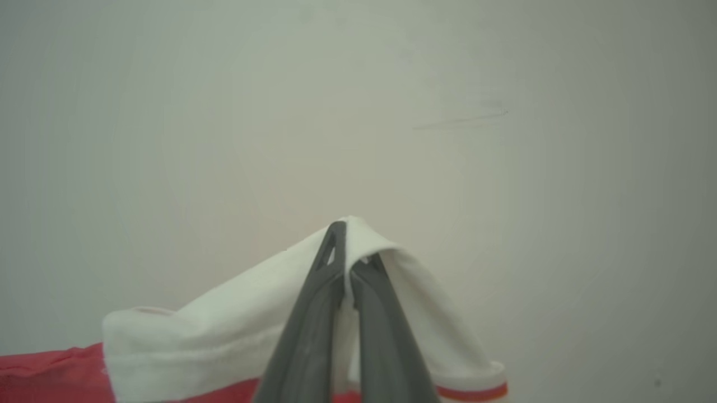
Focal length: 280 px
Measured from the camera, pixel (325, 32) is 331 mm away.
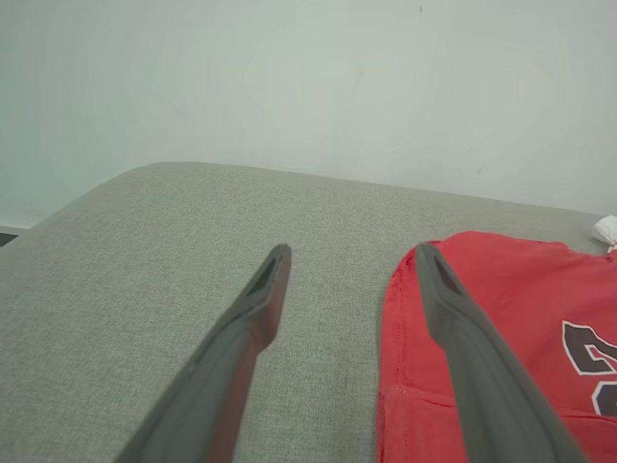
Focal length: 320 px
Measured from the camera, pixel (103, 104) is 643 mm away.
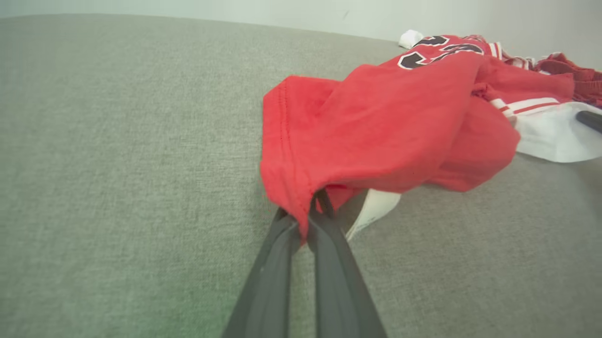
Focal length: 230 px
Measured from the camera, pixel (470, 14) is 559 mm away.
